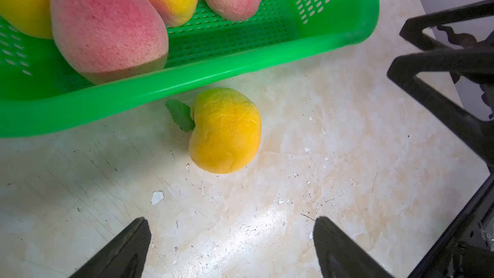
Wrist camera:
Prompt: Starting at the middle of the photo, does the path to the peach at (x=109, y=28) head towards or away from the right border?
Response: away from

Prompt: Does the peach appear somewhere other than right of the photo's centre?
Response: yes

